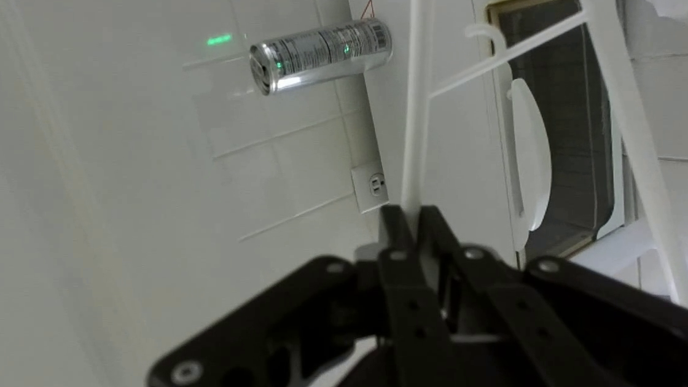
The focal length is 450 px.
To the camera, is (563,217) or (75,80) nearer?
(75,80)

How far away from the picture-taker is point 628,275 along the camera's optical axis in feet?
1.967

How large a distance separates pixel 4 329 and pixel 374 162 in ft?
1.590

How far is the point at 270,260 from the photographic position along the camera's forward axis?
2.023 ft

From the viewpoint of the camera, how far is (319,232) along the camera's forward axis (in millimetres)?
644

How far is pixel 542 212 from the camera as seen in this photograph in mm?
438

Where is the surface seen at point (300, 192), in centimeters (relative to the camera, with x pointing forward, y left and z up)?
(62.0, 6.0, 0.1)

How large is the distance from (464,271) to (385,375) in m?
0.044

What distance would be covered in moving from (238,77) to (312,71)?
0.125 metres

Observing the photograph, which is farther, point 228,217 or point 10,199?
point 228,217

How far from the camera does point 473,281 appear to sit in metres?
0.115

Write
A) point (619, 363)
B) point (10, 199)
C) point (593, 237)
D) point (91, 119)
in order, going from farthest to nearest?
1. point (593, 237)
2. point (91, 119)
3. point (10, 199)
4. point (619, 363)

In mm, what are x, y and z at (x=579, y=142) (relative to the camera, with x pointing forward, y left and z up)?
(521, -268, 59)

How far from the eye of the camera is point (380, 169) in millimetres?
666

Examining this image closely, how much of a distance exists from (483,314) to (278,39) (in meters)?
0.424

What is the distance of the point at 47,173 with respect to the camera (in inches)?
18.63

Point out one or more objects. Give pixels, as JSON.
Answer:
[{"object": "white hanger", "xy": [418, 110]}]

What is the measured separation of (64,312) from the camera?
504 mm
